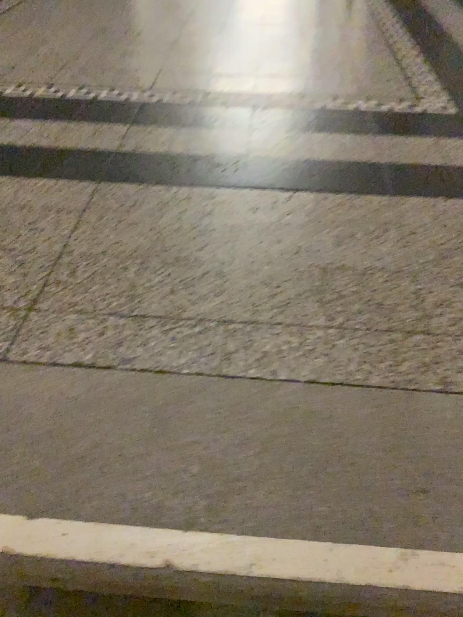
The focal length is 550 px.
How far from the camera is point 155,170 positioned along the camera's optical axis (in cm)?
163

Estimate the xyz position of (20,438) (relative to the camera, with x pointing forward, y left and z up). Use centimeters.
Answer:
(89, 34, -21)

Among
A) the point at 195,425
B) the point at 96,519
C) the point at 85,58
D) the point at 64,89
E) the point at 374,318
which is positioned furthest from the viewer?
the point at 85,58

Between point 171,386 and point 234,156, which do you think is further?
point 234,156

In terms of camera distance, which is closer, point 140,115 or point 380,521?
point 380,521

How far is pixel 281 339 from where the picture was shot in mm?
1063

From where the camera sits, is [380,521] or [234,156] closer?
[380,521]

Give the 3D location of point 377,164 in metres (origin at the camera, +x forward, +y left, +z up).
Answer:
(1.66, -0.44, 0.43)

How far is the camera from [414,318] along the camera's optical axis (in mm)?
1113

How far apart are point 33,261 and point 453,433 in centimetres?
95

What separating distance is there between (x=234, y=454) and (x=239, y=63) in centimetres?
205

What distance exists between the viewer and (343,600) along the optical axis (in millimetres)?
738

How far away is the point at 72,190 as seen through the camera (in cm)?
152

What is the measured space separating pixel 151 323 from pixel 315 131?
1.08 meters

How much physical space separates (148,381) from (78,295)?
0.31m

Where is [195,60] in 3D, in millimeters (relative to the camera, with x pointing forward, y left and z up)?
(2474, 164, 1117)

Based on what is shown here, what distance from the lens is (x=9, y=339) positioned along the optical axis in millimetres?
1080

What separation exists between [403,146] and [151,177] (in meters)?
0.82

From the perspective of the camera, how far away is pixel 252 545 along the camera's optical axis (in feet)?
2.43

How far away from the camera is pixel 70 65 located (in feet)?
7.91

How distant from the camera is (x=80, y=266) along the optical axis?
4.10 feet

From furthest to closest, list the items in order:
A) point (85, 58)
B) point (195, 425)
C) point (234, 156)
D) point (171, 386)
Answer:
point (85, 58), point (234, 156), point (171, 386), point (195, 425)

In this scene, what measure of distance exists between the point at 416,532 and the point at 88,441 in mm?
506
